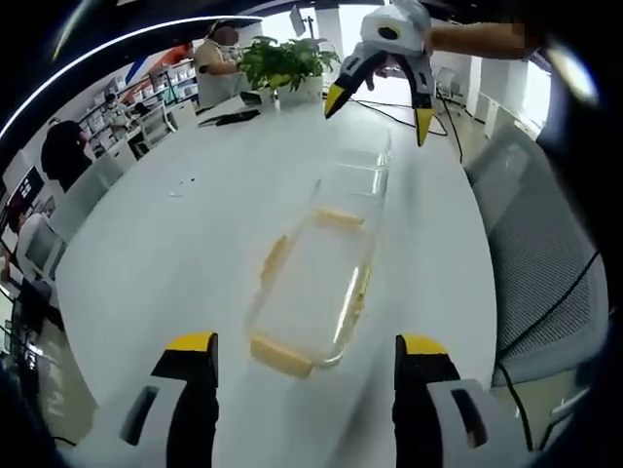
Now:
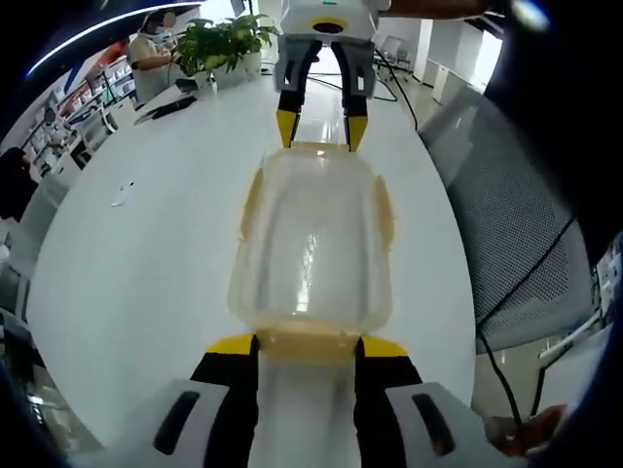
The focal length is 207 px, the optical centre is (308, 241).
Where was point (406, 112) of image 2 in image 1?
[454, 146]
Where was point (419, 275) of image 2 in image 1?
[447, 304]
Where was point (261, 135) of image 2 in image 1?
[319, 156]
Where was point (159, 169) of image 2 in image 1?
[219, 172]
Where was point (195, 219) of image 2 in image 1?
[249, 223]
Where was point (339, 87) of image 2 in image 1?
[394, 117]
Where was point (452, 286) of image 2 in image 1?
[477, 319]
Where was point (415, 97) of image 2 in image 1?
[466, 133]
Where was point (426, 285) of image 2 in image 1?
[453, 314]
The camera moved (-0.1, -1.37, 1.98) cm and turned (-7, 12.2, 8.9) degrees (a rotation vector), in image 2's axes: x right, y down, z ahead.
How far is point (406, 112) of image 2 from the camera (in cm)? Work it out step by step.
Same point in image 1: (454, 146)
Lens distortion: too large to triangulate
Depth ≈ 42.0 cm
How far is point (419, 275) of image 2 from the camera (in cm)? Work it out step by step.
Same point in image 1: (447, 304)
Lens distortion: too large to triangulate
Depth ≈ 20.6 cm
